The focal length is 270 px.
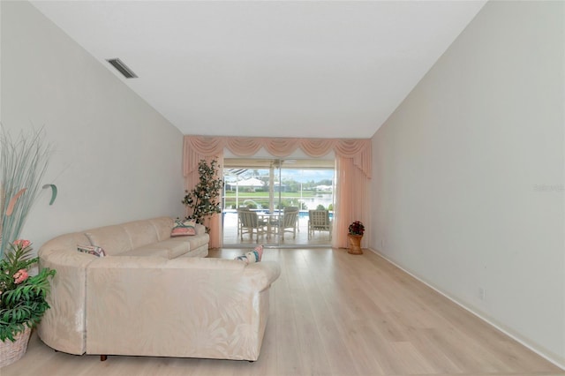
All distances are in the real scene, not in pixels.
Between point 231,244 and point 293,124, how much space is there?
10.4 feet

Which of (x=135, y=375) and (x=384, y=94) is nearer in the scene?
(x=135, y=375)

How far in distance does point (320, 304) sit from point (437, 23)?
3531 mm

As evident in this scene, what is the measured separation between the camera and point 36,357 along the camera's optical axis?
6.86 ft

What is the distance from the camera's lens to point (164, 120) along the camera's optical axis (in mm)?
5297

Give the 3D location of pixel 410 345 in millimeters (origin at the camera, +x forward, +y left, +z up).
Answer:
(2332, -1111, -1362)

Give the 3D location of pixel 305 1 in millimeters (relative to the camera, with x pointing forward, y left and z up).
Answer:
(2727, -236, 1887)

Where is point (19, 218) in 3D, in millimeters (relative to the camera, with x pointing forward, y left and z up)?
(2293, 2233, -259)

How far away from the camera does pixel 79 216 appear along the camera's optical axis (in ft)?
10.3

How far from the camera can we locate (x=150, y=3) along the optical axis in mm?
2693

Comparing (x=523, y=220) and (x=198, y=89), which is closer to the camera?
(x=523, y=220)

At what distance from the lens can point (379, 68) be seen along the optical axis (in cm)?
391

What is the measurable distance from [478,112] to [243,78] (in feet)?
10.2

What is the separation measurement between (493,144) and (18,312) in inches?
170

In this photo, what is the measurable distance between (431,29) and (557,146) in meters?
1.89

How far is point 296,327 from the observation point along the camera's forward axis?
103 inches

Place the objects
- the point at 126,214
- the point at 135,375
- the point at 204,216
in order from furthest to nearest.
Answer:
the point at 204,216 → the point at 126,214 → the point at 135,375

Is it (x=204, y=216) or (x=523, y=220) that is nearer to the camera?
(x=523, y=220)

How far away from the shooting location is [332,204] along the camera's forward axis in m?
6.68

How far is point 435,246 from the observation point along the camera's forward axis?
377 centimetres

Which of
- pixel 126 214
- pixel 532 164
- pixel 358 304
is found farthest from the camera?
pixel 126 214

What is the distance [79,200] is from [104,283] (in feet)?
5.27

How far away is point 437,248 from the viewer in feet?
12.2
